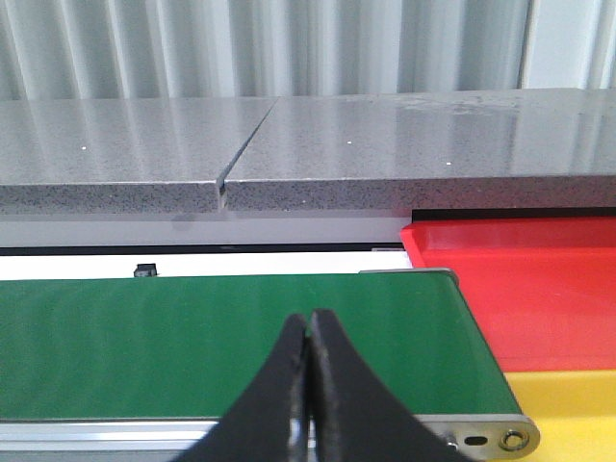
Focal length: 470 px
Question: how much distance between gripper fingers and the yellow tray at (x=568, y=404)
[cm] Number only.
Answer: 27.6

Question: Under 60 cm from my fingertips to the red tray at (x=539, y=290)? True or false?
Answer: true

